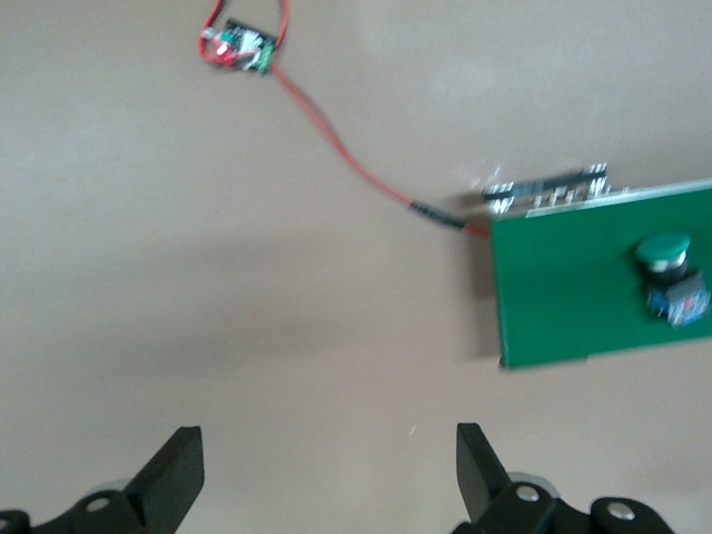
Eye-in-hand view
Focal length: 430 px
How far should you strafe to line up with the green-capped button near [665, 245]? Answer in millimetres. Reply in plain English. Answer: Taken left-right from the claw, the green-capped button near [665, 245] is located 284 millimeters right.
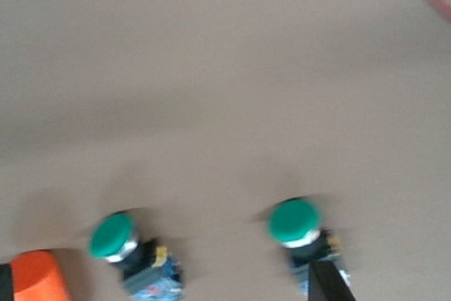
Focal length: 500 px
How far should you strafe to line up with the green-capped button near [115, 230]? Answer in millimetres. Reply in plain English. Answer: Taken left-right from the claw, the green-capped button near [115, 230] is located 49 millimeters left.
